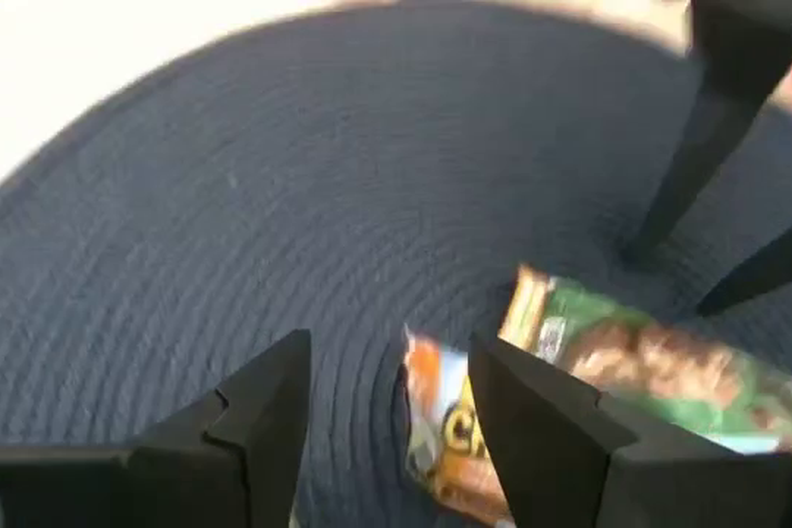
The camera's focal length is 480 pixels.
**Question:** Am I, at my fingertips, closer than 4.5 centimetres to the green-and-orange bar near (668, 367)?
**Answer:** no

